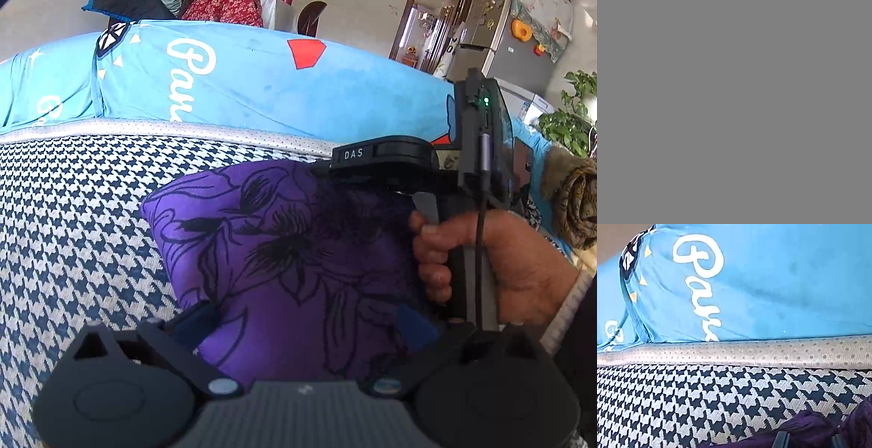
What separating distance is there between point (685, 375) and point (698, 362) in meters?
0.02

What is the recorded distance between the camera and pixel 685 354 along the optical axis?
397 mm

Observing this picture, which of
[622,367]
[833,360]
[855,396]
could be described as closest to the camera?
[855,396]

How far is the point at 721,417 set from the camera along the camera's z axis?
0.27m

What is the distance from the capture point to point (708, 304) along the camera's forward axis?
38.4cm

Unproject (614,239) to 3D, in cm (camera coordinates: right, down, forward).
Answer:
(-63.3, -49.6, 148.9)

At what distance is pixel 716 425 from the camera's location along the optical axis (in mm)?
267

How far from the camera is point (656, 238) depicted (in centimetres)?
43.1

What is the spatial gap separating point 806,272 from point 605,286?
41.4 cm

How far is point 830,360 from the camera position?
0.853 feet

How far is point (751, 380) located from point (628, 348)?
317 mm

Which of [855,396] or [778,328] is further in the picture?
[778,328]

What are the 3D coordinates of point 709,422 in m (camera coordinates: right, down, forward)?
(-0.024, 0.076, 0.275)

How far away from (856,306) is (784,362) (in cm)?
8.4

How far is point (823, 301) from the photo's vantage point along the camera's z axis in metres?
0.28

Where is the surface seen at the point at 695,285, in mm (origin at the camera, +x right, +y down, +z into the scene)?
(-50, -63, 389)

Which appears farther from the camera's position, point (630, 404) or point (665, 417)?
point (630, 404)

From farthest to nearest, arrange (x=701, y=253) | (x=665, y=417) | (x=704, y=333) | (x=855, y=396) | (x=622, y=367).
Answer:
(x=622, y=367), (x=704, y=333), (x=701, y=253), (x=665, y=417), (x=855, y=396)

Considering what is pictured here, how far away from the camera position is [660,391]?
370mm

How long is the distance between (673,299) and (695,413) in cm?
18.1

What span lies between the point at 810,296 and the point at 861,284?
53mm

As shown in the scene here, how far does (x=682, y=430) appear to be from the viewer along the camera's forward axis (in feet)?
0.93
